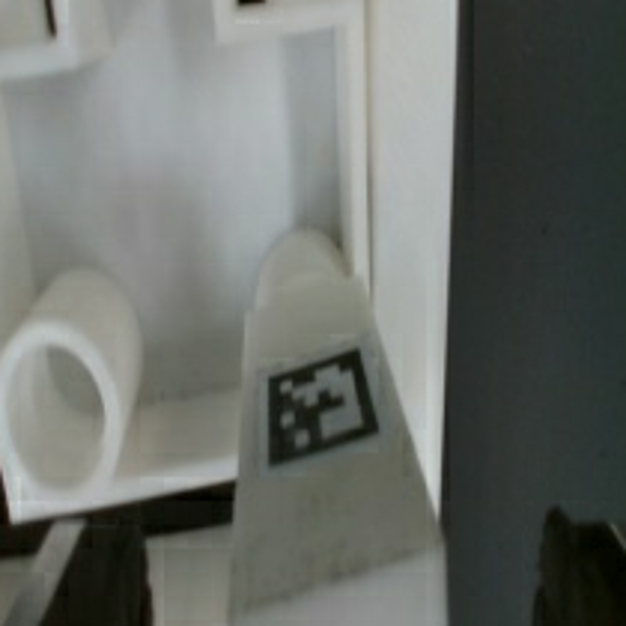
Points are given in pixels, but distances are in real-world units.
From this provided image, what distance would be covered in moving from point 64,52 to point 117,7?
0.087 ft

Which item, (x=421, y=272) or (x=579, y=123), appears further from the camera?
(x=579, y=123)

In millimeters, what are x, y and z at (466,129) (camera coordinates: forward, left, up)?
(151, -49, 33)

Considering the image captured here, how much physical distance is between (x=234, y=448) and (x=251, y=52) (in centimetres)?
6.7

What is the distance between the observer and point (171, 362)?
0.511 feet

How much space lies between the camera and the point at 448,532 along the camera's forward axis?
0.184 metres

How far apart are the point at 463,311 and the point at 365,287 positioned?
0.176 ft

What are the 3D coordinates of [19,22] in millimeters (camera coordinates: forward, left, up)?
(123, 77, 43)

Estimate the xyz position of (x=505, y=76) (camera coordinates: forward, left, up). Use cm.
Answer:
(14.9, -6.1, 4.2)

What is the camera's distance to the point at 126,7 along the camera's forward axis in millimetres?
133

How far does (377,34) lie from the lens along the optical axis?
0.376 ft

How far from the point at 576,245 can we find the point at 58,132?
169mm

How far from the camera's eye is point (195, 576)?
160 millimetres

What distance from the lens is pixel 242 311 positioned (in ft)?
0.509

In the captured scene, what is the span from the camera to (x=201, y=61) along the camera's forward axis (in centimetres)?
13.8

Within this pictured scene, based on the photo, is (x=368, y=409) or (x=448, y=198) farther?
(x=448, y=198)

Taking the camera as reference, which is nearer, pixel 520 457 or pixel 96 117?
pixel 96 117

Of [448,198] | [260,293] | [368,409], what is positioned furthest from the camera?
[260,293]

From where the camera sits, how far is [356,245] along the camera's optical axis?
0.127 meters

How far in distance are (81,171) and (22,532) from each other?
0.077 metres

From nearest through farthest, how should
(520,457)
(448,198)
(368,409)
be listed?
(368,409)
(448,198)
(520,457)

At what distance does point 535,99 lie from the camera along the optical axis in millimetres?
152

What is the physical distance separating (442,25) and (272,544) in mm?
82
